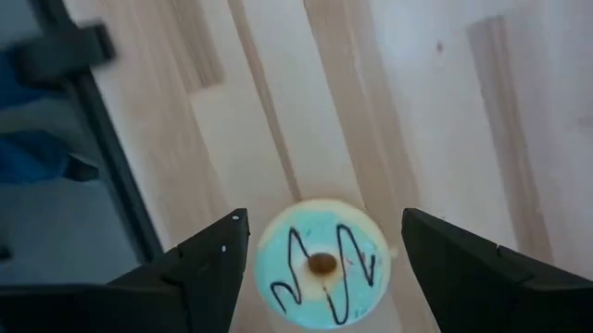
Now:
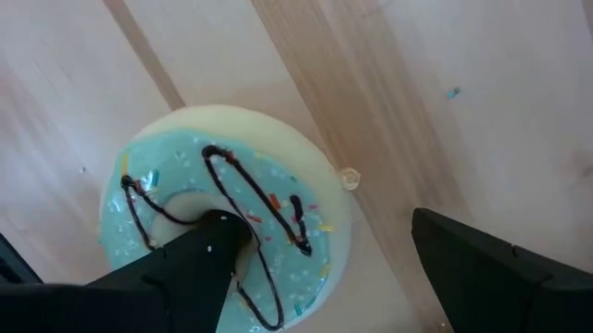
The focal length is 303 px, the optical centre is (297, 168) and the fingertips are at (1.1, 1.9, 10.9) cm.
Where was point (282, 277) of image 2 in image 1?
[354, 295]
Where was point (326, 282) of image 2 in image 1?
[375, 301]
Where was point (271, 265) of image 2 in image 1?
[349, 288]
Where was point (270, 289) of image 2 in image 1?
[345, 301]
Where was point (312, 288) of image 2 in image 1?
[368, 303]
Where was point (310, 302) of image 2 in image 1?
[365, 311]
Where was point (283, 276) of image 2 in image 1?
[355, 295]
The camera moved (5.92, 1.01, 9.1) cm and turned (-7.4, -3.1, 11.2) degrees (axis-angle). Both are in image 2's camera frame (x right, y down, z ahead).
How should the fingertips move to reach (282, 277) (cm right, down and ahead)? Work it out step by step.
Same point in image 1: (354, 295)
Lens distortion: small
With the camera's turn undone = (354, 295) rotated by (7.4, 3.1, -11.2) degrees = (388, 238)
Shift in x = 388 - 282 = 106 px
Pixels from centre = 388 - 297 = 91 px
Depth = (focal length * move right - pixels from centre * move ahead) / shift = (303 * 5.92 - 91 * 9.1) / 106 = (1793.76 - 828.1) / 106 = 965.66 / 106 = 9.1 cm
Right of the camera = (x - centre x) * depth / focal length = (282 - 297) * 9.1 / 303 = -0.5 cm
Down from the camera = (y - centre y) * depth / focal length = (277 - 168) * 9.1 / 303 = 3.3 cm
Offset = (right, down, depth) - fingertips = (-0.5, 3.3, 9.1) - (1.1, 1.9, 10.9) = (-1.6, 1.4, -1.8) cm
Between the fingers? yes
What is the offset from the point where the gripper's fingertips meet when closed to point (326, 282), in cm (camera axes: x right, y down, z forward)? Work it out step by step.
Same point in image 1: (375, 301)
Lens distortion: small
With the camera's turn undone = (375, 301) rotated by (7.4, 3.1, -11.2) degrees = (409, 240)
Shift in x = 409 - 326 = 83 px
Pixels from centre = 409 - 297 = 112 px
Depth = (focal length * move right - pixels from centre * move ahead) / shift = (303 * 5.92 - 112 * 9.1) / 83 = (1793.76 - 1019.2) / 83 = 774.56 / 83 = 9.3 cm
Right of the camera = (x - centre x) * depth / focal length = (326 - 297) * 9.3 / 303 = 0.9 cm
Down from the camera = (y - centre y) * depth / focal length = (282 - 168) * 9.3 / 303 = 3.5 cm
Offset = (right, down, depth) - fingertips = (0.9, 3.5, 9.3) - (1.1, 1.9, 10.9) = (-0.2, 1.6, -1.6) cm
Between the fingers? yes
